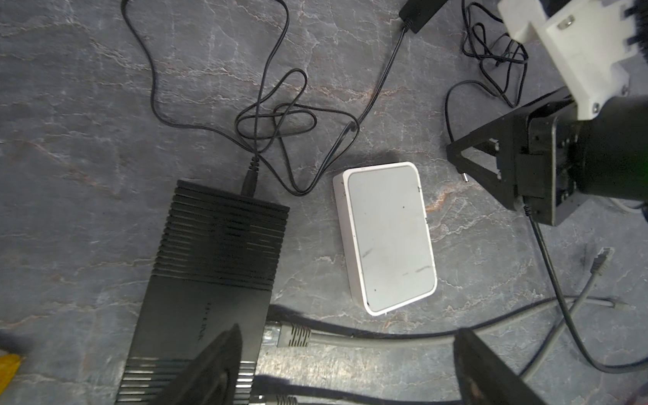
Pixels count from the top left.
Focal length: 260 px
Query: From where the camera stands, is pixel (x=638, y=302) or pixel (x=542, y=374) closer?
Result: pixel (x=542, y=374)
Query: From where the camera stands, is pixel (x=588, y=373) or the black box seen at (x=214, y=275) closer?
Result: black box seen at (x=214, y=275)
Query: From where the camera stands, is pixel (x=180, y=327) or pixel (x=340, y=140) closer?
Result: pixel (x=180, y=327)
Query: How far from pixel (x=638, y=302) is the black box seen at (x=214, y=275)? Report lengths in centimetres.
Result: 57.2
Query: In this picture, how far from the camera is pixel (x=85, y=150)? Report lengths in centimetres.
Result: 16.2
